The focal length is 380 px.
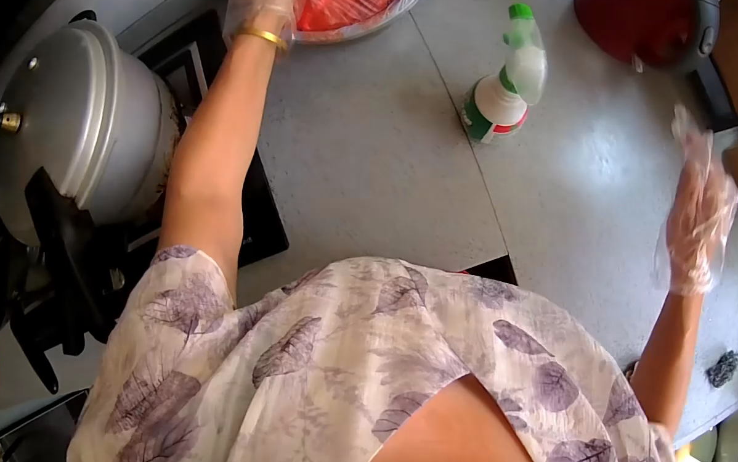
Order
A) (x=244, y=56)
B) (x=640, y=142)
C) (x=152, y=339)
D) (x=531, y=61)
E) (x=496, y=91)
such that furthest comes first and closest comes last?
1. (x=640, y=142)
2. (x=496, y=91)
3. (x=244, y=56)
4. (x=531, y=61)
5. (x=152, y=339)

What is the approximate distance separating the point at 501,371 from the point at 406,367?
0.193ft

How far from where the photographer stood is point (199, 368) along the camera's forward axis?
18.2cm

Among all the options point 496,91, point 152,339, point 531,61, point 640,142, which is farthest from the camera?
point 640,142

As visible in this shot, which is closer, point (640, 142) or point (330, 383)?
point (330, 383)

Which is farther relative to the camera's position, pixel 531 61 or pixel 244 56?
pixel 244 56

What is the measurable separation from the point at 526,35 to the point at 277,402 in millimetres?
330

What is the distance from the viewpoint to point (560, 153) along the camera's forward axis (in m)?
0.478

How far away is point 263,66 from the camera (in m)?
0.337

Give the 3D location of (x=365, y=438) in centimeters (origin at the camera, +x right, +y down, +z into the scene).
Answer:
(-0.1, 8.9, 14.8)

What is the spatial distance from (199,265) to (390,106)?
1.177ft

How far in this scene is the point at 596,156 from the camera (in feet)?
1.548

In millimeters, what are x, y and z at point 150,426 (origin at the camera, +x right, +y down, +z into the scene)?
(-102, 87, 138)

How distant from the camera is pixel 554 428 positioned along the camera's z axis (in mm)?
175

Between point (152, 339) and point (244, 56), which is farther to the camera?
point (244, 56)

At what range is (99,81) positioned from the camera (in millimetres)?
287

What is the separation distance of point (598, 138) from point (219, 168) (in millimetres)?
493

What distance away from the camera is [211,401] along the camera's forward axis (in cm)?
15.6

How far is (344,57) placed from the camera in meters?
0.512

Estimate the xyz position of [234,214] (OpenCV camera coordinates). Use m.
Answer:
(-0.120, -0.016, 0.327)

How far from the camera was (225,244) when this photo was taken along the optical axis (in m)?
0.304

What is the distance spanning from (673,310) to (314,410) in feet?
1.148

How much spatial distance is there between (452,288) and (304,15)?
0.342 m
